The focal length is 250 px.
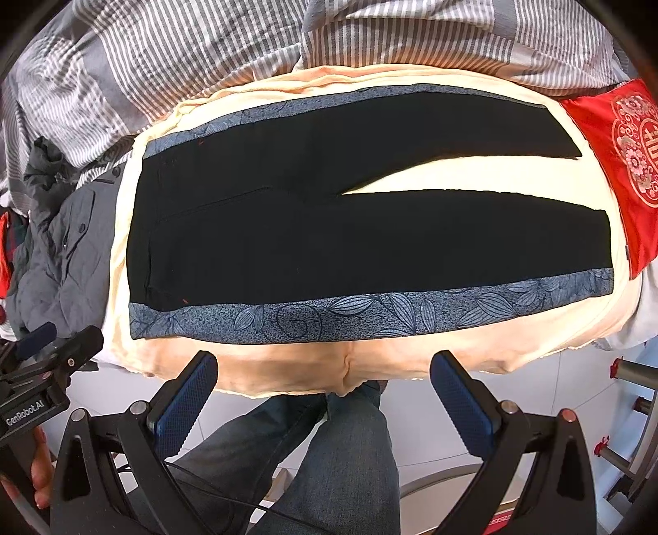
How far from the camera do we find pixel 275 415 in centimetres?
45.1

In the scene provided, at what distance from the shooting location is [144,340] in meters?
0.32

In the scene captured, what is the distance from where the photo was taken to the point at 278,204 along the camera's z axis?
29.1 centimetres

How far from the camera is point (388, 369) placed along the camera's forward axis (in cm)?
30.0

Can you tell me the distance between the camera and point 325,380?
1.044 feet

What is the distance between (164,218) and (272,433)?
0.40 metres

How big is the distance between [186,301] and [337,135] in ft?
0.97

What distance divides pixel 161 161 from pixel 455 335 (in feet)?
1.66

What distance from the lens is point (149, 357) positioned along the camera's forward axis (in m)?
0.33

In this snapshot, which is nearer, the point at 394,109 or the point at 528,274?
the point at 528,274

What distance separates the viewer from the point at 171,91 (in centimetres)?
29.7

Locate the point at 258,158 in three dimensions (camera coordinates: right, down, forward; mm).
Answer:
(-89, -169, 309)

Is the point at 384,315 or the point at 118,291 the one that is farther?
the point at 118,291

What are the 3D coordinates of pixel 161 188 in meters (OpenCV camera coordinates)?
(-0.253, -0.146, 0.316)

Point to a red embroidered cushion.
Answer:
(617,165)

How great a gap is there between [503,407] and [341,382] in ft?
0.90

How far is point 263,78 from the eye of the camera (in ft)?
1.04
